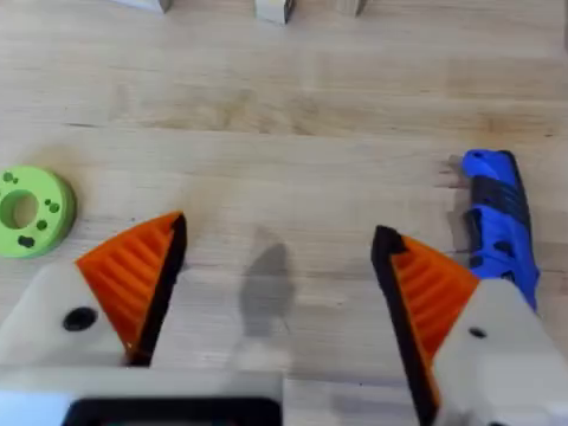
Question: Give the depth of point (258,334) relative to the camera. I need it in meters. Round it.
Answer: Approx. 0.39 m

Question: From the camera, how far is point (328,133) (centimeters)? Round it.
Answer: Approx. 42 cm

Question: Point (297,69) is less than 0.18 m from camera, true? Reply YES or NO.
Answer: NO

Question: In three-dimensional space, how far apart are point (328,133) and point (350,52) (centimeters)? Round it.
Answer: Approx. 9 cm

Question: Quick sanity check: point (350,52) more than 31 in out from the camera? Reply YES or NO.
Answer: NO

